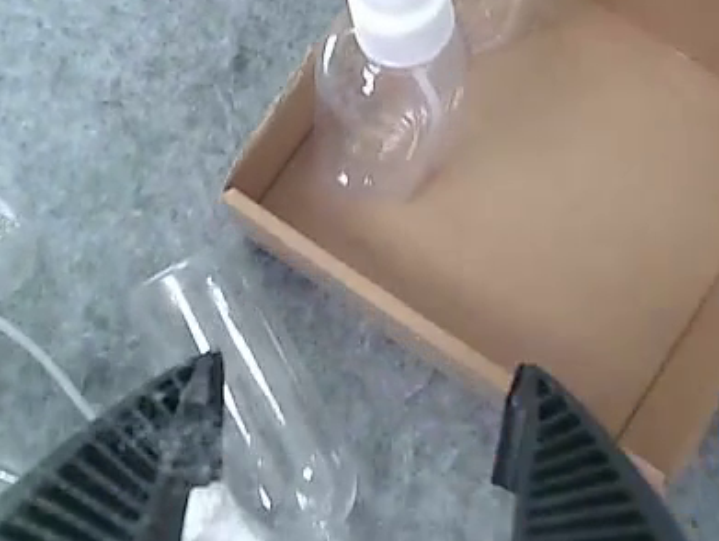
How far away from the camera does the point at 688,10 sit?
30.0 cm

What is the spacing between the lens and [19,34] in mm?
314

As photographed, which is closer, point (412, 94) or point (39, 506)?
point (39, 506)

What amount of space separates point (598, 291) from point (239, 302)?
12.9 centimetres

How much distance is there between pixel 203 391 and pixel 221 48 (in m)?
0.225

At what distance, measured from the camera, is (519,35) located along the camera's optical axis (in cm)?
32.1

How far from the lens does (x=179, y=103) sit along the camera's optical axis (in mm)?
312

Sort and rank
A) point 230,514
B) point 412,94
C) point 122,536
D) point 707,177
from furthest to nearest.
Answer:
point 707,177, point 230,514, point 412,94, point 122,536

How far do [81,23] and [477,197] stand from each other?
6.58 inches

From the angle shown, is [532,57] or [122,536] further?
[532,57]

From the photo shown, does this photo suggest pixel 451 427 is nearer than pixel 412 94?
No

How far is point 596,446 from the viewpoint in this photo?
108 mm

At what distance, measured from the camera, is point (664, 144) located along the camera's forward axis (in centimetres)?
31.8

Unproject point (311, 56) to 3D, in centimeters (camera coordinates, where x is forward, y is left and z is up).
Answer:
(26.2, 1.5, 6.8)

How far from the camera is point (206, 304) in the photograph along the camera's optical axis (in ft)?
0.974

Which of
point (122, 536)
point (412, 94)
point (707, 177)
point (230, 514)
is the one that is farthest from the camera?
point (707, 177)

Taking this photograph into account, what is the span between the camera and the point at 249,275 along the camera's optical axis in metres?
0.300

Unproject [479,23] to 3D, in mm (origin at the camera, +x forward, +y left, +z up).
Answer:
(306, -44, 91)

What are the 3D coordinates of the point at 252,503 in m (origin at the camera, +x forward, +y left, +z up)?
(0.283, 0.036, -0.079)

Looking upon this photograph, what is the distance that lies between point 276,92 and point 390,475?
147 millimetres

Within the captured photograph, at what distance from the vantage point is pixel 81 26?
316 mm

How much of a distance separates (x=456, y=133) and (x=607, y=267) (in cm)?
7.4

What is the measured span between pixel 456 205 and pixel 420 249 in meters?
0.022
